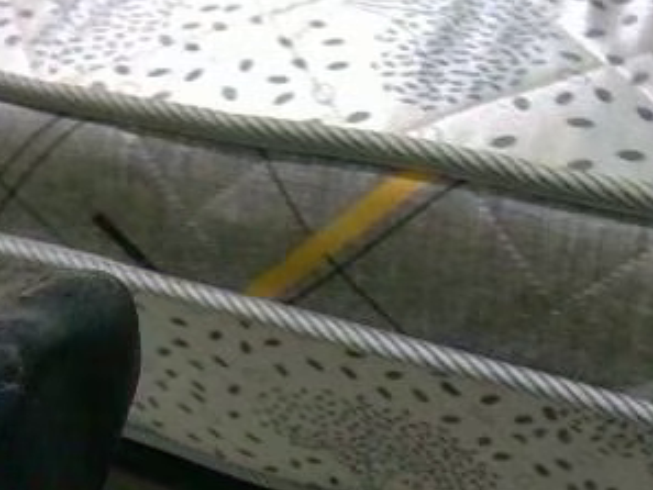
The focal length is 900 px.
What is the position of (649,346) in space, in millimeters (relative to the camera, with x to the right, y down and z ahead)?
(103, 32, 282)

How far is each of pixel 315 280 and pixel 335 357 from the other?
3.8 cm

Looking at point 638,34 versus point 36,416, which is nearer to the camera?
point 36,416

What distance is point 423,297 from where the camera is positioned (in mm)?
311

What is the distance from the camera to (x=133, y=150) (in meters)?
0.342

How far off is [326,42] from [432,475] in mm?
187

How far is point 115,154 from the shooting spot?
344mm

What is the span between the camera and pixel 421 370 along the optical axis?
0.329 meters

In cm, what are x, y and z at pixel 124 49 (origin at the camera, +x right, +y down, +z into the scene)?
(-8.4, -8.1, 37.7)

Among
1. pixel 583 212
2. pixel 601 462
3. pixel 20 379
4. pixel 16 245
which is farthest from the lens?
pixel 16 245

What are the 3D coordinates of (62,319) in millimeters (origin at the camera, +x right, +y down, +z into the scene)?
(-24, 7, 83)

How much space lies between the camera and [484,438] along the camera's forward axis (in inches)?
13.60

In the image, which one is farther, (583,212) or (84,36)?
(84,36)

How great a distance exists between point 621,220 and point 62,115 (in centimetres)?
21.4

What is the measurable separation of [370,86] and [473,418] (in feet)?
0.430

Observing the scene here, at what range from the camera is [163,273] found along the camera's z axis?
0.356m

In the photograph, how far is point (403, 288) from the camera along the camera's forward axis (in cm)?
31.3

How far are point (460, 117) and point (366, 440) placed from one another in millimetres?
149

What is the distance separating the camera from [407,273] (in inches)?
12.21

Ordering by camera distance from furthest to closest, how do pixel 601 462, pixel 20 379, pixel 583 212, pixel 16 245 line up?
pixel 16 245, pixel 601 462, pixel 583 212, pixel 20 379

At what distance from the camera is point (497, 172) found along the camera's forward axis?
0.289 meters

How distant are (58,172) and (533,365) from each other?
0.197 meters

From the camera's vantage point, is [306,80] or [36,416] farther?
[306,80]
